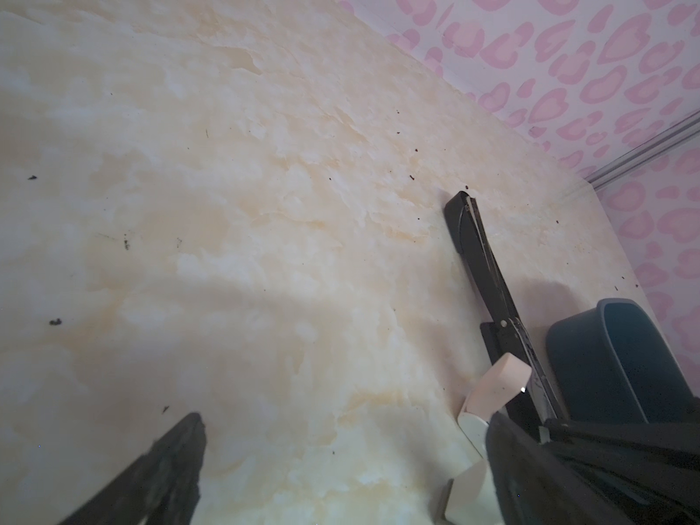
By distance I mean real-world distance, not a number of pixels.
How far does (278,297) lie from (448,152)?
0.34 m

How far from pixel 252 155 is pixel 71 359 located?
16.9cm

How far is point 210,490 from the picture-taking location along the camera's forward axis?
143mm

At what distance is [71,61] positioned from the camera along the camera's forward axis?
0.19 metres

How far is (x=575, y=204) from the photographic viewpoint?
63.2 centimetres

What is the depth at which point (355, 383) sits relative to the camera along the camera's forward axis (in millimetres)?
206

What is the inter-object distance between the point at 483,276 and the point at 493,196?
0.604ft

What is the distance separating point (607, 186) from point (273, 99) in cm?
89.2

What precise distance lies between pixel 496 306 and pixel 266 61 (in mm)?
325

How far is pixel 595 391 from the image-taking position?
0.30 m

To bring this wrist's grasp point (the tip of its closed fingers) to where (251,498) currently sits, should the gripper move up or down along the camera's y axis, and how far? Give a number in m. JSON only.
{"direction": "down", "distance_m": 0.063}

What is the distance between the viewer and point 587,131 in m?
0.67

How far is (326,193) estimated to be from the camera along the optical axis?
0.864ft

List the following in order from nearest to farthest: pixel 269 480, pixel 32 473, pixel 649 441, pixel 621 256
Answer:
pixel 32 473 < pixel 269 480 < pixel 649 441 < pixel 621 256

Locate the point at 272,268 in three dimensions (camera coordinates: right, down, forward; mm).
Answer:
(-56, 4, 207)

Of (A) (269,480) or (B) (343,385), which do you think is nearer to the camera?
(A) (269,480)

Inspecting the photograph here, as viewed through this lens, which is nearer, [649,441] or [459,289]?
[649,441]

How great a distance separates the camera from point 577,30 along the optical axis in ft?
1.65

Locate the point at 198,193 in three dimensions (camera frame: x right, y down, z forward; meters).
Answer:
(-0.105, -0.045, 0.200)

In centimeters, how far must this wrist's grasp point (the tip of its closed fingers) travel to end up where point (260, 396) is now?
9.5

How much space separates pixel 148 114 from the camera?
0.667 ft

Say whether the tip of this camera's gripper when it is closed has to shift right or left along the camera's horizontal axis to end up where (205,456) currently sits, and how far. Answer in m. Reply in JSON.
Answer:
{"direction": "left", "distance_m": 0.070}

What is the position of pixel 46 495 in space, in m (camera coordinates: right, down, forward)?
(-0.123, 0.088, 0.115)

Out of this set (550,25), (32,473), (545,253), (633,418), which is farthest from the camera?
(550,25)

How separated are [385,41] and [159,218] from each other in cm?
44.1

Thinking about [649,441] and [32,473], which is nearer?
[32,473]

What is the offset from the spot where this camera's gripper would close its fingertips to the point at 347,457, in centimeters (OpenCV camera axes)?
(0.1, 6.4, 9.0)
